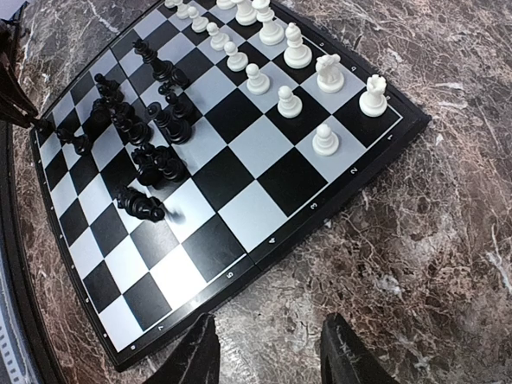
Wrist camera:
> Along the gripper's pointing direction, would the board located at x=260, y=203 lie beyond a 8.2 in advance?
no
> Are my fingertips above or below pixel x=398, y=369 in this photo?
above
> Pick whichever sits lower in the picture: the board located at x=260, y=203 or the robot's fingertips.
the robot's fingertips
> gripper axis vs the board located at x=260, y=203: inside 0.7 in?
yes
